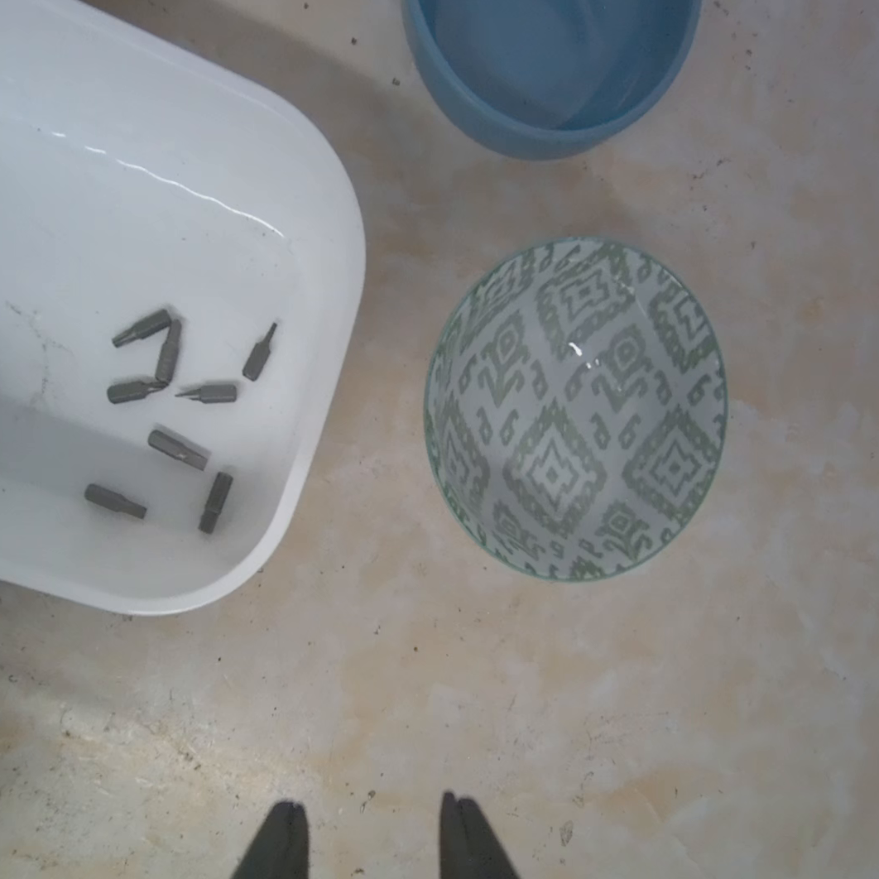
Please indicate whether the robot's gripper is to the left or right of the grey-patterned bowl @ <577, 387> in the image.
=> Left
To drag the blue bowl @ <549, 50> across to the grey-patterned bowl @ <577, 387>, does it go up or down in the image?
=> Down
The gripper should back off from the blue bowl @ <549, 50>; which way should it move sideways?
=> Left
